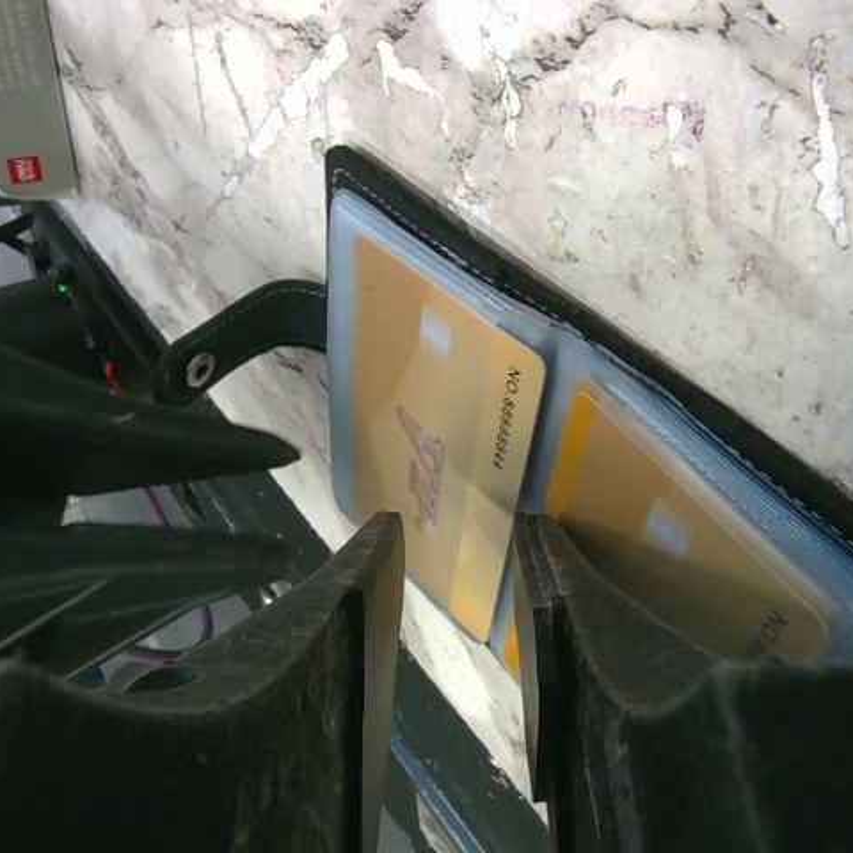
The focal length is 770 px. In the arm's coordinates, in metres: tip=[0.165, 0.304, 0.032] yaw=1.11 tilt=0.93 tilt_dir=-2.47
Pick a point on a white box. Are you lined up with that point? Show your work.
White box: pixel (4, 89)
Spot straight below the gripper: (503, 505)
Error right in the image ≈ -0.287 m
Error up in the image ≈ 0.055 m
Image right, in the arm's axes = (cos(yaw), sin(yaw)) = (cos(1.11), sin(1.11)) = (0.445, 0.896)
Image up, in the arm's axes = (-sin(yaw), cos(yaw)) = (-0.896, 0.445)
Move = error right * image right + error up * image up = -0.287 * (0.445, 0.896) + 0.055 * (-0.896, 0.445) = (-0.177, -0.233) m
Target = tip + move = (0.165, 0.304) + (-0.177, -0.233) = (-0.012, 0.071) m
Length of the move = sqrt((-0.177)^2 + (-0.233)^2) = 0.293 m
Lined up (within 0.02 m)? 0.293 >= 0.02, so no
